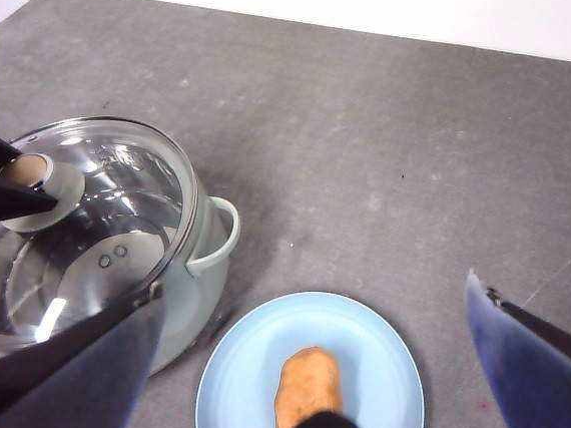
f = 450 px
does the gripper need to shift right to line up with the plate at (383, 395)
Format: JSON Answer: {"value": true}
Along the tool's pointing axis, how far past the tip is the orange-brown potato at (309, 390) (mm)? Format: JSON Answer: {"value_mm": 176}
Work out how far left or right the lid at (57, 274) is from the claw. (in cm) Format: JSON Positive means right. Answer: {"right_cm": -27.5}
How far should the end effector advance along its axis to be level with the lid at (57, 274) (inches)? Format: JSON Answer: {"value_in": 12.1}
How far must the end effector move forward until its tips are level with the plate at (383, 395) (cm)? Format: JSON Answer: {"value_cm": 21.1}
